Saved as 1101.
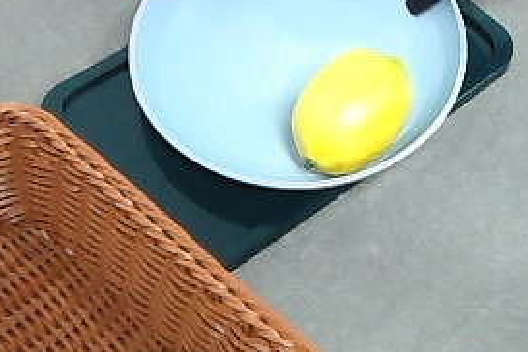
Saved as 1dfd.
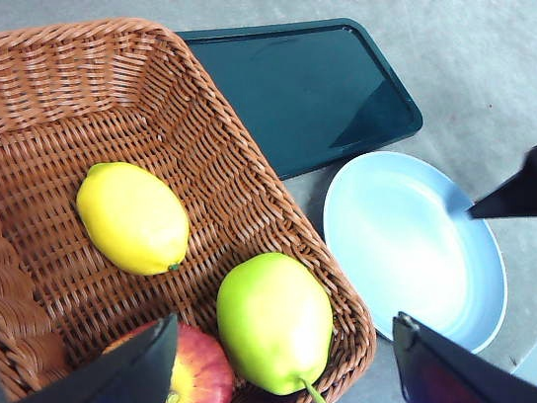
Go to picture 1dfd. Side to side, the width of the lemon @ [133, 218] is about 7.5 cm.
